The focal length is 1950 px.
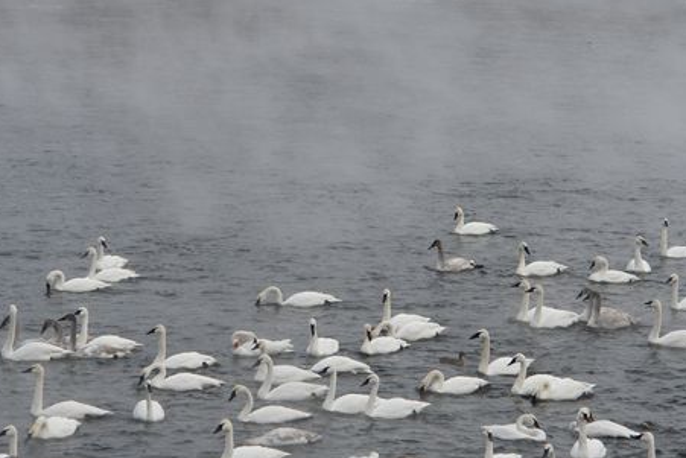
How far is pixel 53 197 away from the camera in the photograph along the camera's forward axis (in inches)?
1502

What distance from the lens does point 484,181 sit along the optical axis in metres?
40.3

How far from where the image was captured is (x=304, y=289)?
1263 inches

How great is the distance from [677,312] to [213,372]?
808 centimetres

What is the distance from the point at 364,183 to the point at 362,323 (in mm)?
10288

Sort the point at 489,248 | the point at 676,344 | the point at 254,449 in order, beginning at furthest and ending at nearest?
the point at 489,248 → the point at 676,344 → the point at 254,449

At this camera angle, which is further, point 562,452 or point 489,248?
point 489,248

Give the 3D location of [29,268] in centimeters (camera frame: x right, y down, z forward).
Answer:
(-527, 67, 3276)

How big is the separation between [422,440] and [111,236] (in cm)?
1152

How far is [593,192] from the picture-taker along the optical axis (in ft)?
129

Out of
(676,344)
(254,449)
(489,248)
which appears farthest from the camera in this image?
(489,248)

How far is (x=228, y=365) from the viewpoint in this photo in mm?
27868

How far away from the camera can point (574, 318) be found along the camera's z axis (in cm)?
3012

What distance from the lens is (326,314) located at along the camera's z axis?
30.7 meters

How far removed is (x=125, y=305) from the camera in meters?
30.8

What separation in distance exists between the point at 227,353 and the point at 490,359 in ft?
12.5

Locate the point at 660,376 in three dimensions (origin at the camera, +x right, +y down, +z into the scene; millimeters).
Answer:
(4513, 2094, 27793)

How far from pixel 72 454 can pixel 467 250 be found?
38.9 ft

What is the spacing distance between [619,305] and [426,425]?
268 inches

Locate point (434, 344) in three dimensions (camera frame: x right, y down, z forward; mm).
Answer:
(1351, 1711, 28935)

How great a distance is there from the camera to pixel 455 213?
36092 mm

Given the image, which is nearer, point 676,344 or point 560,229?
point 676,344
